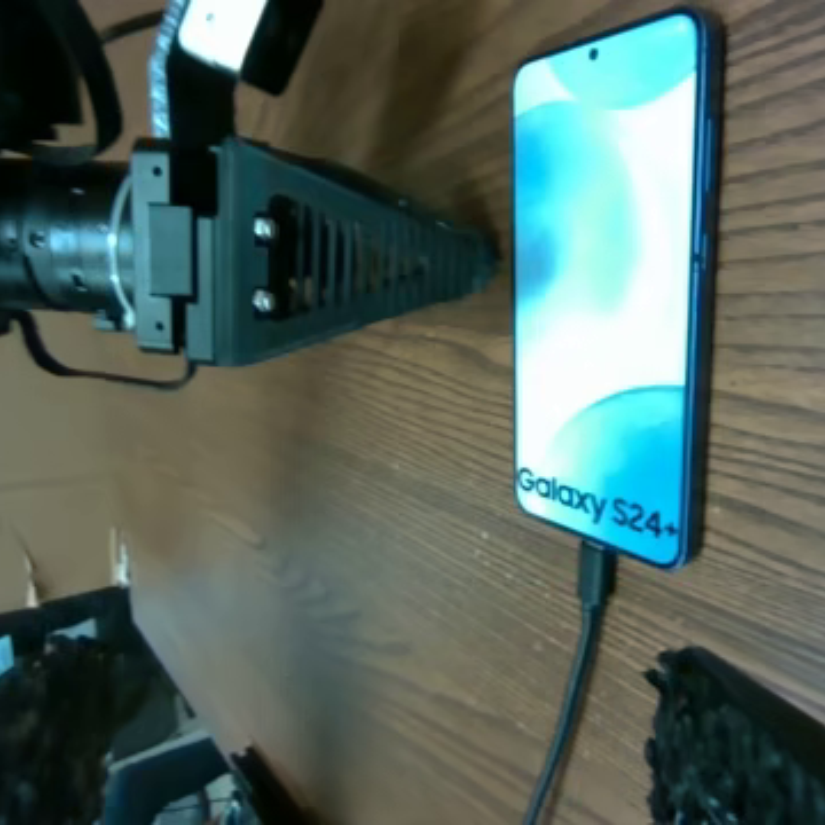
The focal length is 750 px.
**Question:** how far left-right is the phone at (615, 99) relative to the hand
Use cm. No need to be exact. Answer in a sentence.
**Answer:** In the left-right direction, the phone at (615, 99) is displaced from the claw by 6 centimeters to the right.

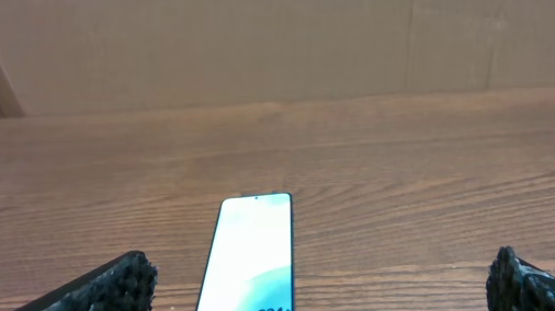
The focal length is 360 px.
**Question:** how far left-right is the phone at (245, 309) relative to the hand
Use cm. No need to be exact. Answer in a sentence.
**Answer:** In the left-right direction, the phone at (245, 309) is displaced from the claw by 6 centimeters to the left.

